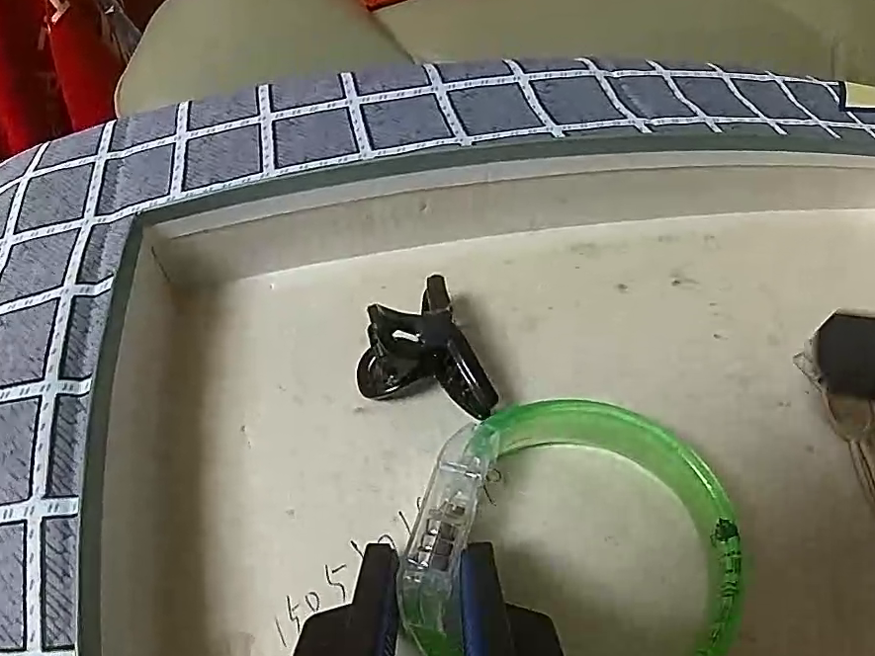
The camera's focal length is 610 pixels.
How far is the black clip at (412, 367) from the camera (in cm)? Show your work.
True size ~ 3.0 cm
Edges: (361, 392), (468, 342)
Size in pixels = sqrt((468 - 361)**2 + (392 - 342)**2) = 118 px
Depth = focal length * true size / size in pixels = 610 * 3.0 / 118 = 15.5 cm
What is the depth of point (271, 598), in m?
0.129
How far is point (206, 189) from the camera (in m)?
0.219
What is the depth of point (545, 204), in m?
0.181
